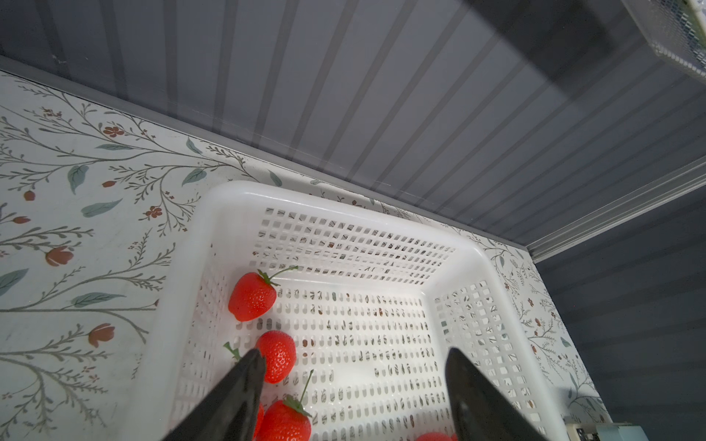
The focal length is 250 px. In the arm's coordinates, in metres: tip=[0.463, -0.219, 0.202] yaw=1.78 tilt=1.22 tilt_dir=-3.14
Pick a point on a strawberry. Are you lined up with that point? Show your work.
Strawberry: pixel (253, 296)
Where the gripper would land, going straight down: (254, 407)
Offset right in the image ≈ -0.026 m
Offset up in the image ≈ 0.077 m
Image right, in the arm's axes = (cos(yaw), sin(yaw)) = (cos(1.78), sin(1.78)) = (-0.208, 0.978)
Image up, in the arm's axes = (-sin(yaw), cos(yaw)) = (-0.978, -0.208)
Move = offset right × image right + offset up × image up = -0.026 × (-0.208, 0.978) + 0.077 × (-0.978, -0.208) = (-0.070, -0.041) m
Goal = tip + move = (0.463, -0.219) + (-0.070, -0.041) = (0.393, -0.260) m
Length of the move = √((-0.070)² + (-0.041)²) = 0.081 m
Lined up (within 0.02 m)? 0.081 ≥ 0.02, so no
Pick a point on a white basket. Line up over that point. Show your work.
White basket: pixel (393, 293)
Where the gripper would land, going straight down: (254, 407)
Offset right in the image ≈ 0.163 m
Offset up in the image ≈ 0.132 m
Image right, in the arm's axes = (cos(yaw), sin(yaw)) = (cos(1.78), sin(1.78)) = (-0.208, 0.978)
Image up, in the arm's axes = (-sin(yaw), cos(yaw)) = (-0.978, -0.208)
Move = offset right × image right + offset up × image up = 0.163 × (-0.208, 0.978) + 0.132 × (-0.978, -0.208) = (-0.163, 0.132) m
Goal = tip + move = (0.463, -0.219) + (-0.163, 0.132) = (0.300, -0.087) m
Length of the move = √((-0.163)² + 0.132²) = 0.210 m
Lined up before moving (within 0.02 m)? 0.210 ≥ 0.02, so no
